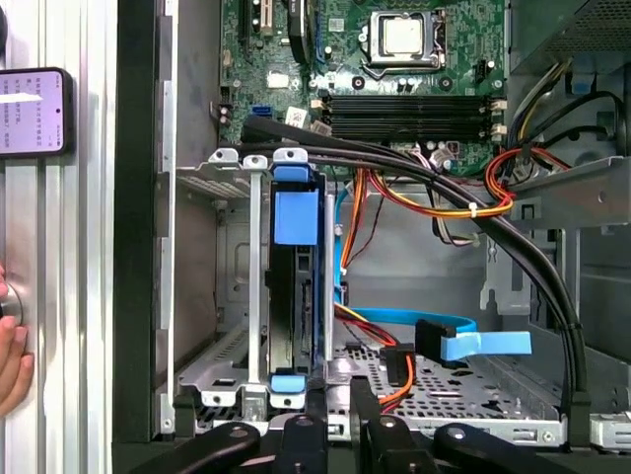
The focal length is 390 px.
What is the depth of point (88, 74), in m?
0.36
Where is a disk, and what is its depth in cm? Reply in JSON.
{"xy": [288, 297], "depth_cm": 19.8}
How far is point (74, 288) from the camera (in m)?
0.36
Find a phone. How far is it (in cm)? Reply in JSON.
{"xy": [35, 111], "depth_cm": 34.8}
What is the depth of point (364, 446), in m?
0.11
